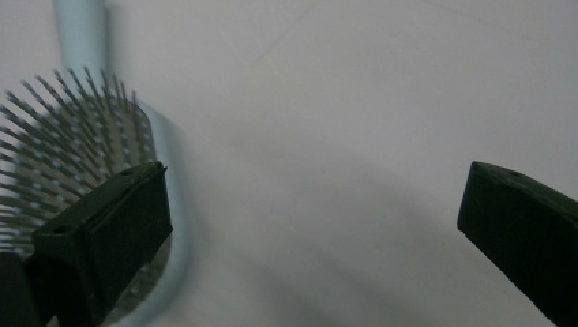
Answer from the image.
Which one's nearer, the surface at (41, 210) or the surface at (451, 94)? The surface at (41, 210).
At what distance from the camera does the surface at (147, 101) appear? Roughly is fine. 0.17 m.
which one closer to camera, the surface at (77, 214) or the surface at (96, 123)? The surface at (77, 214).
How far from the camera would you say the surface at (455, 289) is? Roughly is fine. 0.13 m.
